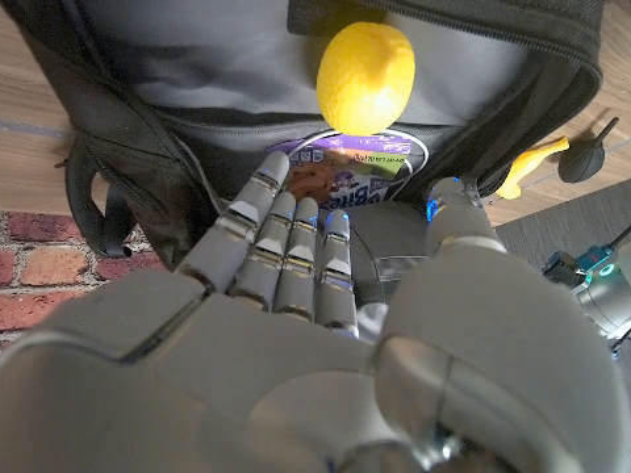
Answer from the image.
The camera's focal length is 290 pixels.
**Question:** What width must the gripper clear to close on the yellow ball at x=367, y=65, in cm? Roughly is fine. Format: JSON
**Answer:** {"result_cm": 5}

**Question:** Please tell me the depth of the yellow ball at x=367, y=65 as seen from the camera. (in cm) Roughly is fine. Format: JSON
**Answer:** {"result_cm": 16}

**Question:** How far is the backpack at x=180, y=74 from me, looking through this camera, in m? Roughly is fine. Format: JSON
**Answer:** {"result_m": 0.19}

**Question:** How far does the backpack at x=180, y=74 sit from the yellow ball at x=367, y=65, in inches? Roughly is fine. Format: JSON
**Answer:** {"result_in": 5}

